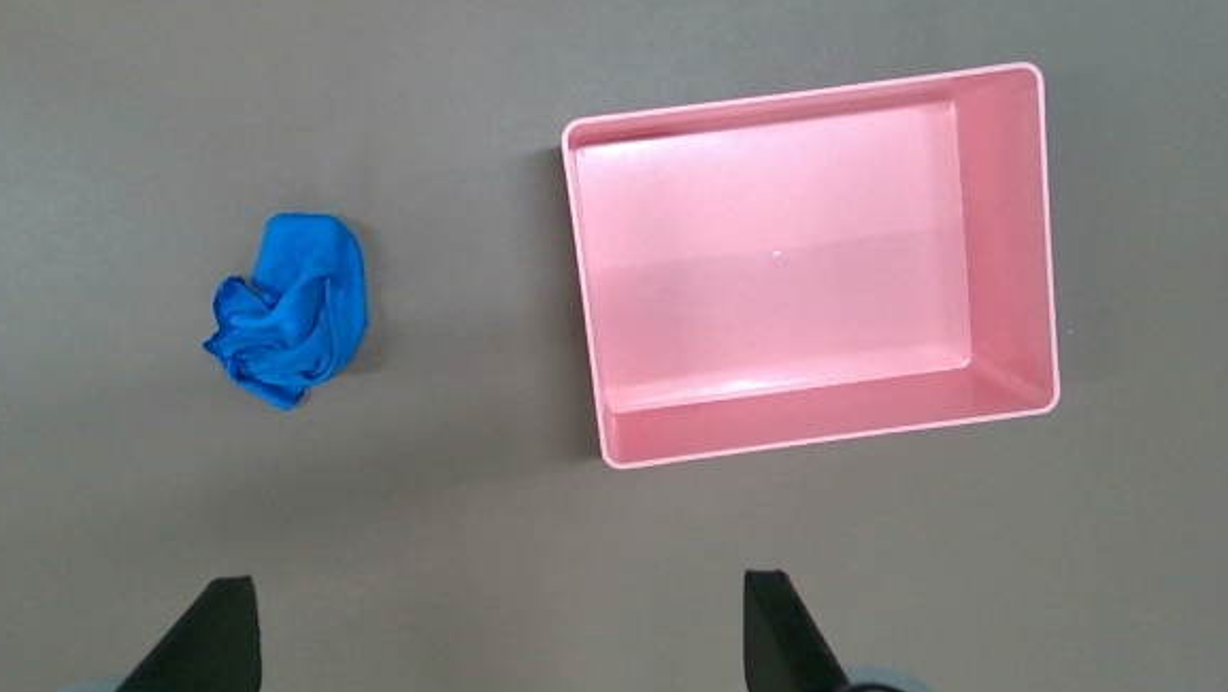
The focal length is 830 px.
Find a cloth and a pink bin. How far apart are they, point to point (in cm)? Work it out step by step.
Cloth: at (292, 326), depth: about 60.4 cm
Pink bin: at (818, 265), depth: about 65.4 cm
Gap across the image: about 40.4 cm
Depth gap = 65.4 - 60.4 = 5.0 cm
Distance = sqrt(gap across the image^2 + depth gap^2) = sqrt(40.4^2 + 5.0^2) = 40.7 cm
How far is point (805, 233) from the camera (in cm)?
65.0
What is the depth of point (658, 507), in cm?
68.1
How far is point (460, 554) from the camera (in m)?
0.687
